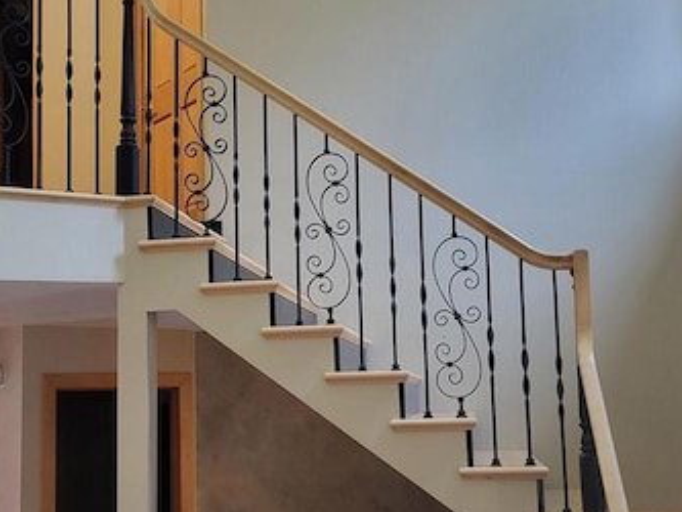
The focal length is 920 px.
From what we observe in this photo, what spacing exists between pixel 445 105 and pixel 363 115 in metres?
0.43

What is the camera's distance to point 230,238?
193 inches

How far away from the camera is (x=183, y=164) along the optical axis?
5.31 metres

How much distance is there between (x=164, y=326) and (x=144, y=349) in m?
1.19

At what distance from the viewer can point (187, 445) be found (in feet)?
16.0

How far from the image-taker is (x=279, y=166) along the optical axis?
4.95 metres

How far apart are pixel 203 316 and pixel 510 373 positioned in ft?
5.54

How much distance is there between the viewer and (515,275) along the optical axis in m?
4.68

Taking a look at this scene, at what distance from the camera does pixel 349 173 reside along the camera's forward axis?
4.91 metres

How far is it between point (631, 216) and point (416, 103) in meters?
1.24

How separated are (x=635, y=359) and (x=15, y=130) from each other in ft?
15.6

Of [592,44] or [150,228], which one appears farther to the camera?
[592,44]

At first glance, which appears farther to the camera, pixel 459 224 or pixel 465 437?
pixel 459 224

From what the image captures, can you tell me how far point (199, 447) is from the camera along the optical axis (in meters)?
4.86

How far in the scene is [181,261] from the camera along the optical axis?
369cm

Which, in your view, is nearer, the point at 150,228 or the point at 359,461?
the point at 150,228

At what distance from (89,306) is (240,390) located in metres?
1.02

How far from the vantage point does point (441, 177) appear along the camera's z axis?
4799 millimetres

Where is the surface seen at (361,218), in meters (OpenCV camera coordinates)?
(0.11, -0.20, 4.90)

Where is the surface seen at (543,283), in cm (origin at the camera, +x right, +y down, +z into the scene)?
(101, 14, 461)

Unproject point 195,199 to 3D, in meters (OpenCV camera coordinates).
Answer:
(-0.81, -0.31, 5.11)
